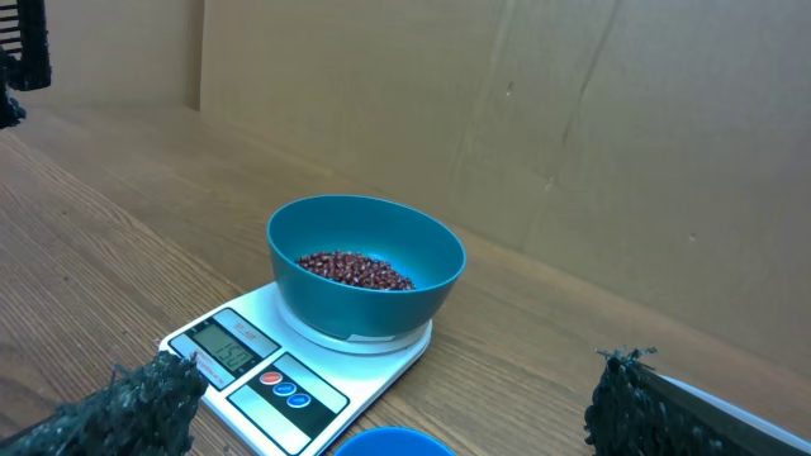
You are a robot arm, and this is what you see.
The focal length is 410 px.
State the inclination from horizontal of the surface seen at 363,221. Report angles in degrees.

78

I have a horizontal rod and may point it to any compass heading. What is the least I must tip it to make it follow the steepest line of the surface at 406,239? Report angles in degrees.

77

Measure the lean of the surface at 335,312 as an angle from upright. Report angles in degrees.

14

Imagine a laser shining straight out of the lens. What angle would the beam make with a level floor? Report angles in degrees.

24

